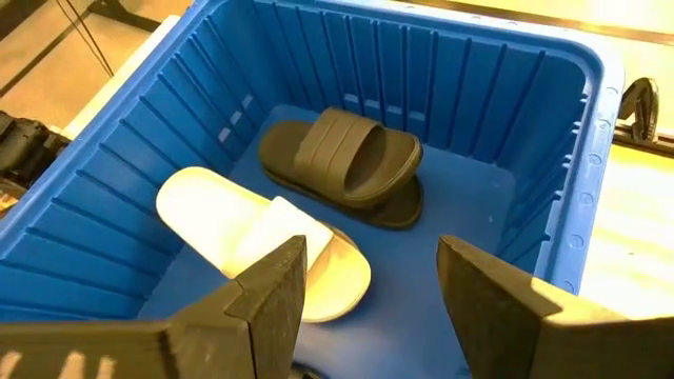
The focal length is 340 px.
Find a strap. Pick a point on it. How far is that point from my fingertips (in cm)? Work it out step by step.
Where the fingertips would meet: pixel (378, 248), depth ≈ 10.9 cm
Strap: pixel (331, 143), depth ≈ 35.4 cm
Forward = object depth - fingertip depth = 35.4 - 10.9 = 24.5 cm
Right of the fingertips ≈ -2.5 cm
Down from the fingertips ≈ -6.7 cm
Total distance = √(forward² + right² + down²) = √(24.5² + (-2.5)² + (-6.7)²) = 25.5 cm
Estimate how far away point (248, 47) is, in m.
0.460
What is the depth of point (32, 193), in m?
0.297
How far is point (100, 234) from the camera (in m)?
0.352
